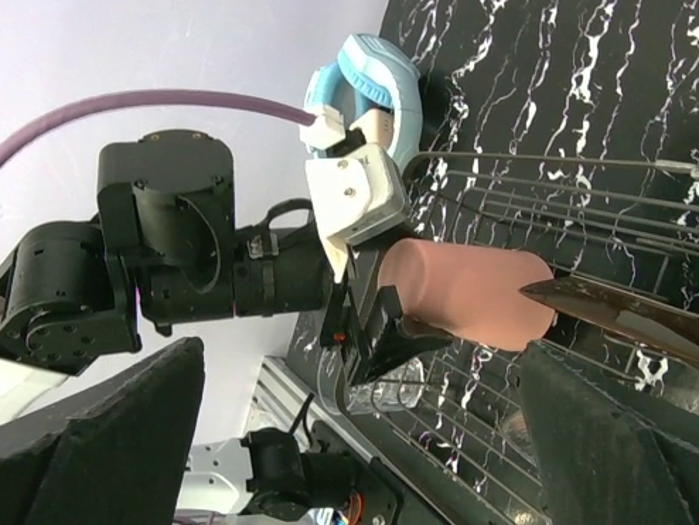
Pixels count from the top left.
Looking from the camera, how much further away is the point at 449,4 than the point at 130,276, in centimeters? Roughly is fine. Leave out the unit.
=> 37
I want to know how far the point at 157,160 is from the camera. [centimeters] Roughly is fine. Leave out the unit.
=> 29
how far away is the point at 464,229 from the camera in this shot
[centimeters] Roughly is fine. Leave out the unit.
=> 59
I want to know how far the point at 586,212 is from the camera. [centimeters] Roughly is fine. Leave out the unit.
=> 47
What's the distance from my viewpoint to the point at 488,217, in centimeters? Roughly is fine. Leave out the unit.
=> 56
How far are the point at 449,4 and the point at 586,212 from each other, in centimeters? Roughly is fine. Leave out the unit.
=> 37
